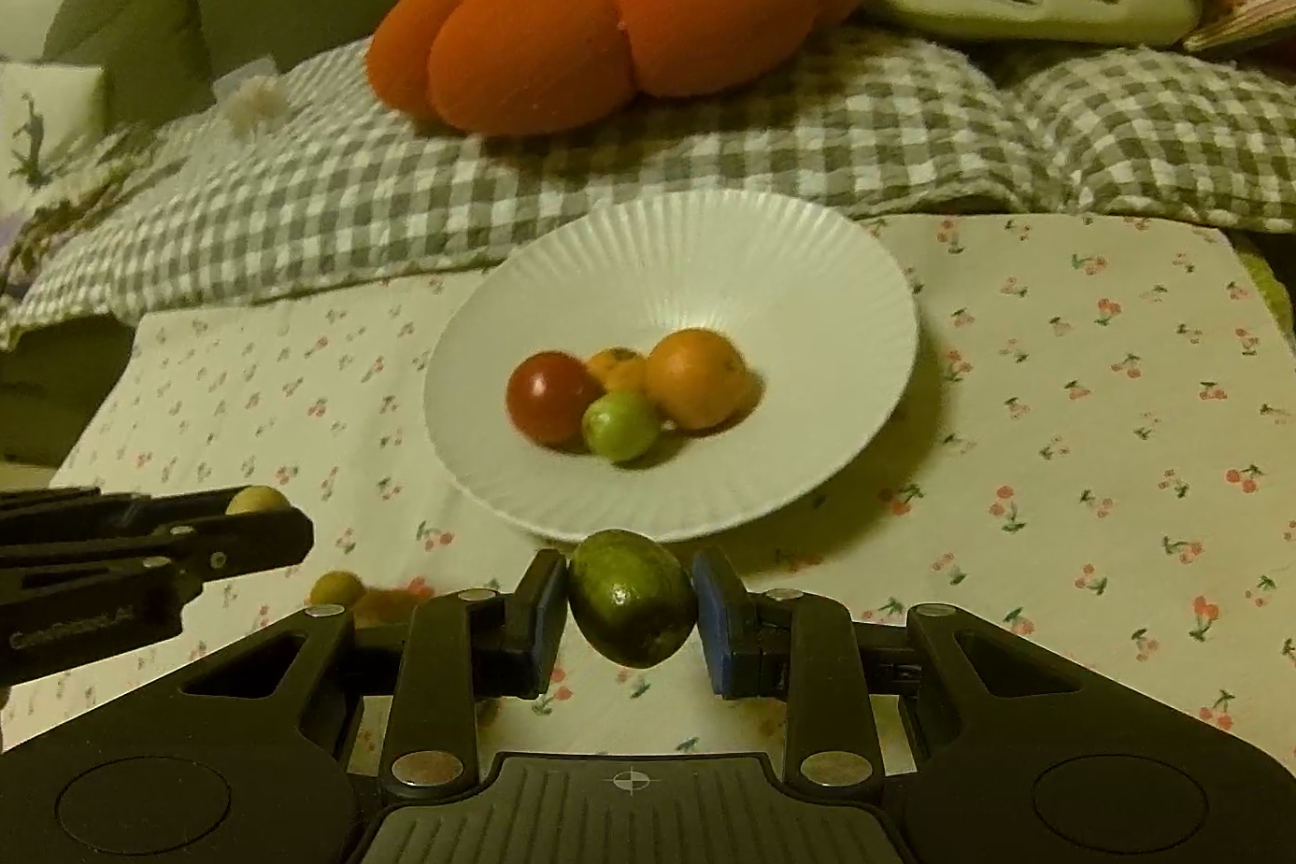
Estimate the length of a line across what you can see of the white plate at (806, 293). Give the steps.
True size ≈ 20.6 cm
Opposite edges: (428, 432), (912, 302)
Size in pixels = sqrt((912 - 428)^2 + (432 - 302)^2) = 501 px
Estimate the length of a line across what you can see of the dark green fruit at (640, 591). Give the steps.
True size ≈ 2.3 cm
Opposite edges: (577, 623), (684, 570)
Size in pixels = sqrt((684 - 577)^2 + (623 - 570)^2) = 119 px
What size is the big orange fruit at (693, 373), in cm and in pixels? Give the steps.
True size ≈ 4.1 cm
Opposite edges: (660, 340), (733, 413)
Size in pixels = sqrt((733 - 660)^2 + (413 - 340)^2) = 103 px
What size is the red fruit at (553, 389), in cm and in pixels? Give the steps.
True size ≈ 3.7 cm
Opposite edges: (528, 437), (571, 356)
Size in pixels = sqrt((571 - 528)^2 + (437 - 356)^2) = 92 px
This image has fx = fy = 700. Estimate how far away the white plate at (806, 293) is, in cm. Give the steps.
Depth = focal length * true size / size in pixels = 700 * 20.6 / 501 = 28.8 cm
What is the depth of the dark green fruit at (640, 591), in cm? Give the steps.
Depth = focal length * true size / size in pixels = 700 * 2.3 / 119 = 13.5 cm
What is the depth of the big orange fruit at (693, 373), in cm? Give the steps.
Depth = focal length * true size / size in pixels = 700 * 4.1 / 103 = 27.9 cm
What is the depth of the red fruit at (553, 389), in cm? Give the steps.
Depth = focal length * true size / size in pixels = 700 * 3.7 / 92 = 28.2 cm
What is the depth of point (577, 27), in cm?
34.9
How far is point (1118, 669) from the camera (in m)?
0.180
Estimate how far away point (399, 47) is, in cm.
39.9
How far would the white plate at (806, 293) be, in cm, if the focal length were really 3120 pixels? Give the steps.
Depth = focal length * true size / size in pixels = 3120 * 20.6 / 501 = 128.3 cm
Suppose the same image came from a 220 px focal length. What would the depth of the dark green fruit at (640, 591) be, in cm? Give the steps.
Depth = focal length * true size / size in pixels = 220 * 2.3 / 119 = 4.3 cm
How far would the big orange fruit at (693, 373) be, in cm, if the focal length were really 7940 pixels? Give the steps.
Depth = focal length * true size / size in pixels = 7940 * 4.1 / 103 = 316.1 cm
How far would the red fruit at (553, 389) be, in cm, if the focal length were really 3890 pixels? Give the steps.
Depth = focal length * true size / size in pixels = 3890 * 3.7 / 92 = 156.4 cm
